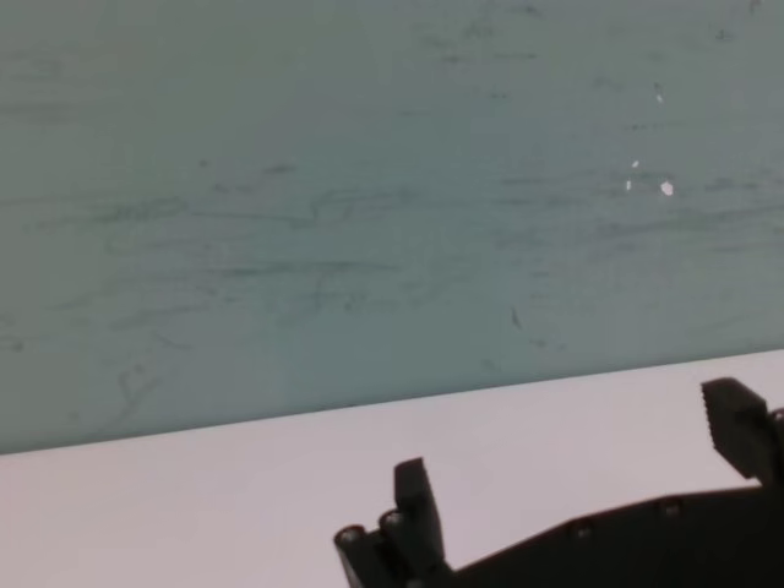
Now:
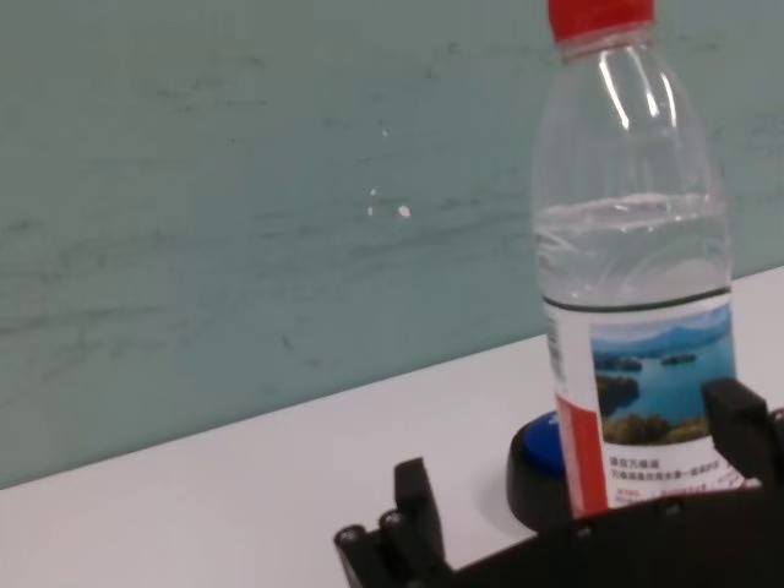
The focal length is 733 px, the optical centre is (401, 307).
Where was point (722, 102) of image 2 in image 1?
out of view
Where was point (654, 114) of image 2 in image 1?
out of view
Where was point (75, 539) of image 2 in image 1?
[301, 492]
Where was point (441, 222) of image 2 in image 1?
[708, 205]
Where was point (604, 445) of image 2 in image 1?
out of view
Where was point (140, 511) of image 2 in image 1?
[363, 474]
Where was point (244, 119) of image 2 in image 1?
[509, 73]
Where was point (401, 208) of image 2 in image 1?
[664, 185]
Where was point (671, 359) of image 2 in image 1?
out of view
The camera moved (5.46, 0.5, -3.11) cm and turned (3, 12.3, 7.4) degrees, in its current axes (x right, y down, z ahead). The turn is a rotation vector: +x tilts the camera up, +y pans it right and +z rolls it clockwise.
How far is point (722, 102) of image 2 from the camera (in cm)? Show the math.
Match in image 1: out of view, so can't triangulate
Estimated depth ≈ 62.7 cm
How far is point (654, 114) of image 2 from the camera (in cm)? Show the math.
Match in image 1: out of view, so can't triangulate
Estimated depth ≈ 22.5 cm
